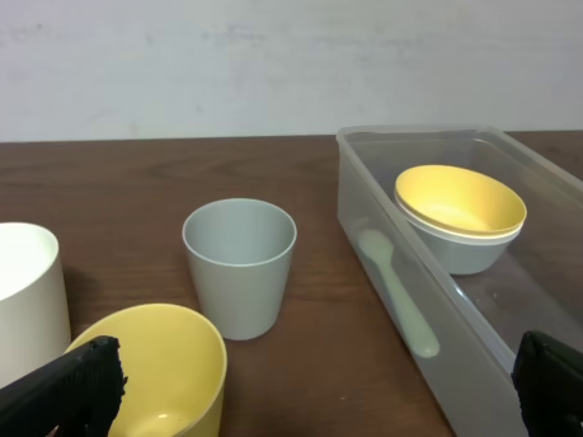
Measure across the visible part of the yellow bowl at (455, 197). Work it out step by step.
Real size ≈ 11.7 cm
Edges: (398, 180), (522, 221)
Size in the image = sqrt((522 - 398)^2 + (221 - 180)^2) = 131 px
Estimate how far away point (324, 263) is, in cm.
38.9
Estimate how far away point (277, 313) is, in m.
0.316
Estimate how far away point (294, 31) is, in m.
0.539
